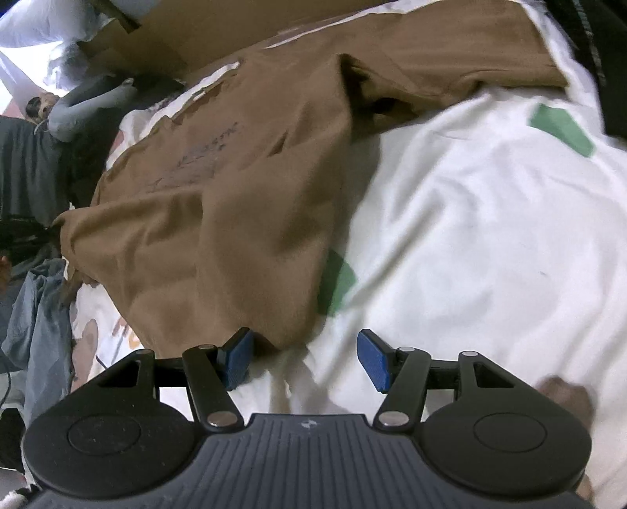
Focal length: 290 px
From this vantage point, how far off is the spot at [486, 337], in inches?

5.3 inches

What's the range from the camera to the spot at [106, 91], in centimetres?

53.3 centimetres

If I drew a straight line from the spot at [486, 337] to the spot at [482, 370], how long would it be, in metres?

0.070 metres

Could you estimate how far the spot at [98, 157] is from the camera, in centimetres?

46.0 centimetres

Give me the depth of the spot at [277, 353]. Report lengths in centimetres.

17.4 centimetres

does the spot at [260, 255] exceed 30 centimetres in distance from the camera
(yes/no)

No

